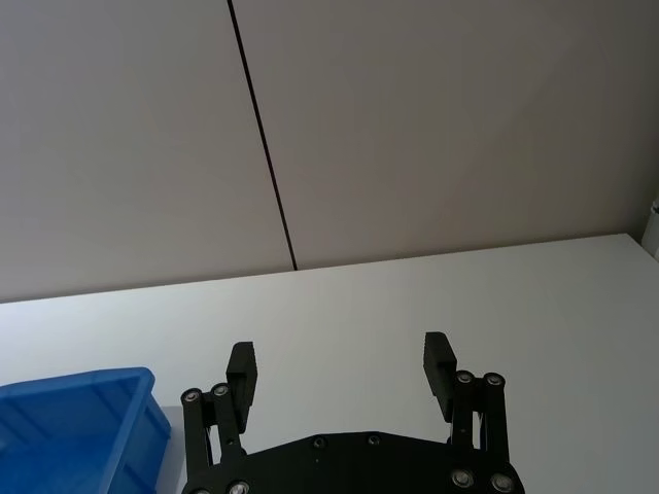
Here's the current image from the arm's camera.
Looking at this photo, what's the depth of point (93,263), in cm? 55.9 cm
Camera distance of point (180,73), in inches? 16.3 in
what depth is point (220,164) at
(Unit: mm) 472 mm
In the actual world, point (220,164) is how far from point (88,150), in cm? 15.3 cm
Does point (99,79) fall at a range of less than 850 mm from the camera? yes
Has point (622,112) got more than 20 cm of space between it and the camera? yes
